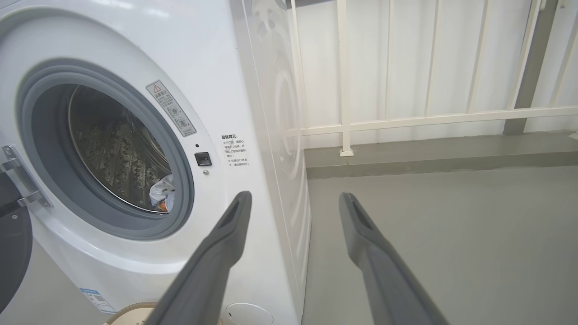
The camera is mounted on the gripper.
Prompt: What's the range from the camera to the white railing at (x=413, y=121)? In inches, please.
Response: 37.1

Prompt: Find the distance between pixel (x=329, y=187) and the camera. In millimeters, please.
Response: 951

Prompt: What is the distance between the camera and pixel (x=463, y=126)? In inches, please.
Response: 39.2

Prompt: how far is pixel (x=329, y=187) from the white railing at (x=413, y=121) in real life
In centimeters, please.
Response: 45.5

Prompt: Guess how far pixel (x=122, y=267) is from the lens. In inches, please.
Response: 17.4

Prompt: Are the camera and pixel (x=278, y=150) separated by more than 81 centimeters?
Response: No.

